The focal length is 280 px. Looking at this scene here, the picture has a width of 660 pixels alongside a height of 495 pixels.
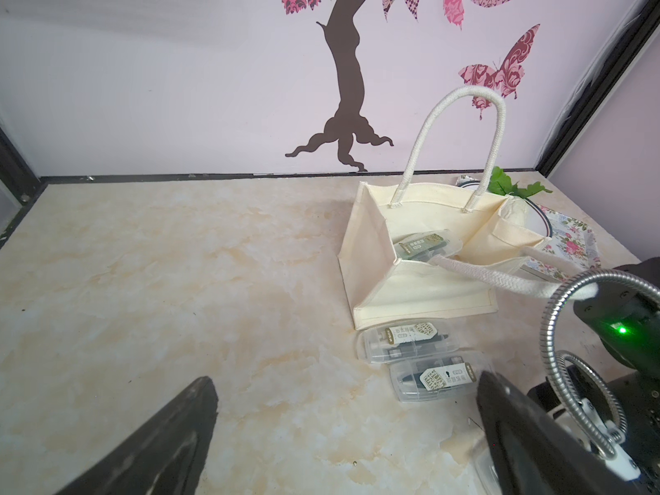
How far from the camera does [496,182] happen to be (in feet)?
1.994

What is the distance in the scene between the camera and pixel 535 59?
581mm

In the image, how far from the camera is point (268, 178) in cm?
57.3

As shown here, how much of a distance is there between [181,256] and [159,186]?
0.175m

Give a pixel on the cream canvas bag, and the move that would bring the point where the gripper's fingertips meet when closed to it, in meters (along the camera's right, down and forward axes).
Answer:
(416, 295), offset (0.111, 0.012, 0.265)

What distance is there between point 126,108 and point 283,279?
0.384 meters

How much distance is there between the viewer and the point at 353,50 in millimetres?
494

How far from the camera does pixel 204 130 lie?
20.73 inches

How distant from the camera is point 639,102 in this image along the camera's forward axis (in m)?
0.571

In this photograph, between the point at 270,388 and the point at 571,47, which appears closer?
the point at 270,388

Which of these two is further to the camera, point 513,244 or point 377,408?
point 513,244

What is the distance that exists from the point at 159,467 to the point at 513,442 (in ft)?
0.319

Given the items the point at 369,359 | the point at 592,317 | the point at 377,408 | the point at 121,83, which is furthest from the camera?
the point at 121,83

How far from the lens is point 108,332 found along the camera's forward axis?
0.350 metres

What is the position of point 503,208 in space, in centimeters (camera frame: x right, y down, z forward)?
(23.8, -5.0, 36.4)

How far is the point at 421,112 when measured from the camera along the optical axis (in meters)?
0.609

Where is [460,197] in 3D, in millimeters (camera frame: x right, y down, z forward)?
(186, -67, 380)

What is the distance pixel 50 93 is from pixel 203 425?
592 millimetres
